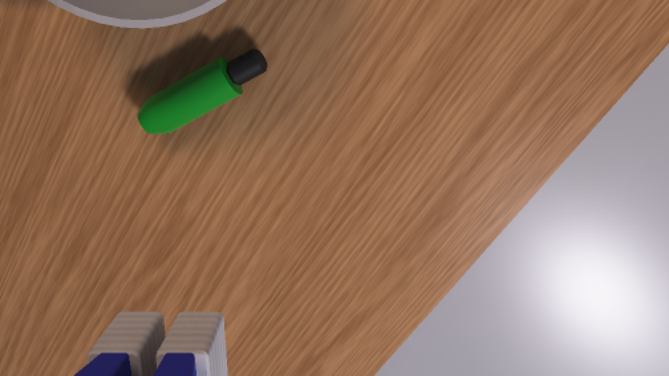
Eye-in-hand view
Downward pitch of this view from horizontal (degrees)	68°
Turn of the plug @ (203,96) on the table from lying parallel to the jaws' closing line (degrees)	28°
